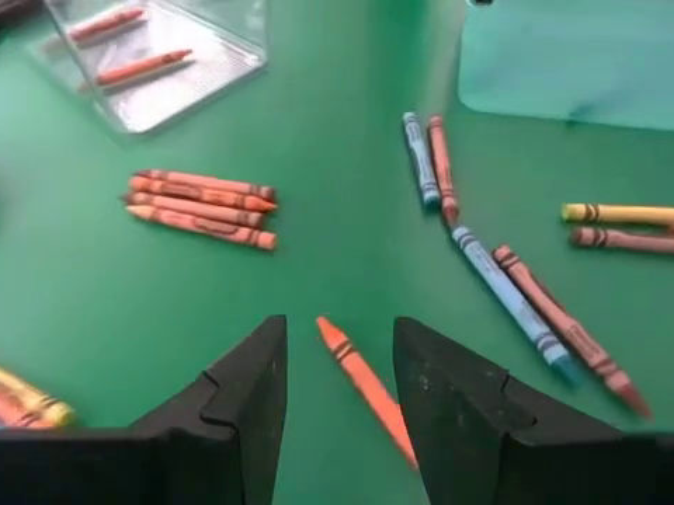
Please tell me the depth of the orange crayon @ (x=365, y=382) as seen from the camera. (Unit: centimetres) 18.8
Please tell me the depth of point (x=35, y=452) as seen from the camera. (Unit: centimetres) 3.3
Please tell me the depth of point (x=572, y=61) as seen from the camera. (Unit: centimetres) 27.3
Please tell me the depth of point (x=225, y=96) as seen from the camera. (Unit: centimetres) 32.8
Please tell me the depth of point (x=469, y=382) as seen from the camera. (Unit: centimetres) 7.3
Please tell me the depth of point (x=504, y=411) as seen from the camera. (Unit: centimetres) 6.4
